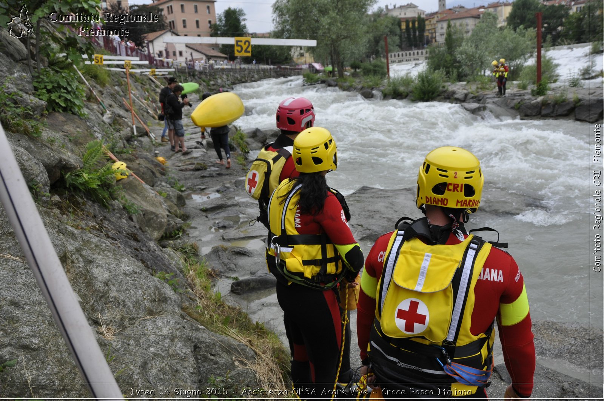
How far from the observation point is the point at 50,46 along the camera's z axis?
6.35 meters

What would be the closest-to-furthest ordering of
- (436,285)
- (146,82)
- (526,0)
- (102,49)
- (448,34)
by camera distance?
1. (436,285)
2. (102,49)
3. (146,82)
4. (448,34)
5. (526,0)

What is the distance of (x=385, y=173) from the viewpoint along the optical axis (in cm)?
1108

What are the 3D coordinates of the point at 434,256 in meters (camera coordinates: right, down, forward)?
(0.51, 0.22, 1.68)

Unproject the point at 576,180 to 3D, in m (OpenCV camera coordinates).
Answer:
(5.75, -0.43, 9.12)

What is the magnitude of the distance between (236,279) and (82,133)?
316 cm

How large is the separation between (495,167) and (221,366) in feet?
31.8

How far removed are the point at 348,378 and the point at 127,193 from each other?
3.72 m

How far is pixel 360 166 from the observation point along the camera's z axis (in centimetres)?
1195

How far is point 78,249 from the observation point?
2.74 meters

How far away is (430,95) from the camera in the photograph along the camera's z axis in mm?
21859

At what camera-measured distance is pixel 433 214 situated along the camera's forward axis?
182 cm

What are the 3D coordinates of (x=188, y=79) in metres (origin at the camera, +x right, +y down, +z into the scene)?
(-10.06, -10.75, 38.56)

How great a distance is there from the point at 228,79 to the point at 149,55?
44.0 feet

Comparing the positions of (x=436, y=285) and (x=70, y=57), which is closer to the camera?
(x=436, y=285)

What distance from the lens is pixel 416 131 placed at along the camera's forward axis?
52.9 ft

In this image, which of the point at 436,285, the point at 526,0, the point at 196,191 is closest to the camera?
the point at 436,285

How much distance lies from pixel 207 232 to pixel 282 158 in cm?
381

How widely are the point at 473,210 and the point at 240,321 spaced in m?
2.40

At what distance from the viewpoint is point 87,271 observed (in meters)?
2.60

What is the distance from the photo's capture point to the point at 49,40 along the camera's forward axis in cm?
865

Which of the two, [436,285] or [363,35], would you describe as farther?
[363,35]

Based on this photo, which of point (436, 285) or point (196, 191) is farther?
point (196, 191)
